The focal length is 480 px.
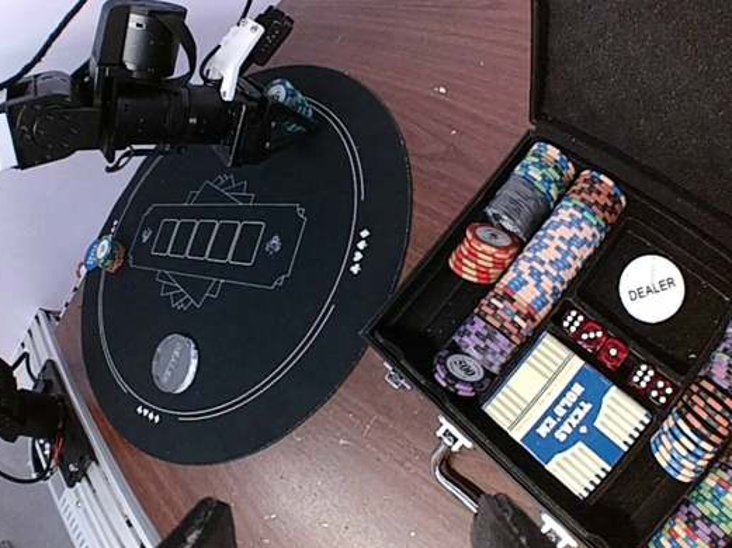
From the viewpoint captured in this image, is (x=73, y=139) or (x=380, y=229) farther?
(x=380, y=229)

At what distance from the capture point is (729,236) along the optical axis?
242 mm

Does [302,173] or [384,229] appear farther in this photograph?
[302,173]

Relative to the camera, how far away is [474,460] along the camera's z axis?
0.309 metres

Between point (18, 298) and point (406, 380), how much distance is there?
0.656 meters

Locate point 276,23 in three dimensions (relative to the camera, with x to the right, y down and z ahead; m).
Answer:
(-0.077, -0.220, 0.375)

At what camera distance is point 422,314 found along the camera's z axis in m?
0.353

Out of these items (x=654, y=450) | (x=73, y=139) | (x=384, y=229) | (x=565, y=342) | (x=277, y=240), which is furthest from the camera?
(x=277, y=240)

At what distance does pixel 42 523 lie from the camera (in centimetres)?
48.6

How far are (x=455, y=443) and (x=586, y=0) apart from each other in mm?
288

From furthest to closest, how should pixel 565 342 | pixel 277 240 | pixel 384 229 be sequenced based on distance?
1. pixel 277 240
2. pixel 384 229
3. pixel 565 342

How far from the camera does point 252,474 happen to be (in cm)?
38.1

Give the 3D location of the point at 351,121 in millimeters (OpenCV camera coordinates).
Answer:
(-14, -154, 466)

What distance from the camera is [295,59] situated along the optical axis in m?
0.557

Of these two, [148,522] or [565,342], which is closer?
[565,342]

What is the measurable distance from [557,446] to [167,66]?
1.284 ft

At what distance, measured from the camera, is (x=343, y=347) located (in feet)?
1.257

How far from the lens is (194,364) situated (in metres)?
0.447

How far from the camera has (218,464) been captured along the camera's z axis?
40.0 cm

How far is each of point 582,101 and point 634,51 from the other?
0.206 ft

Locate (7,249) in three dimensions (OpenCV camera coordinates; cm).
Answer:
(-53.6, -3.5, 57.5)

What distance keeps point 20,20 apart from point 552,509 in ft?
2.426

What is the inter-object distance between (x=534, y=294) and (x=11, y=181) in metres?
0.669
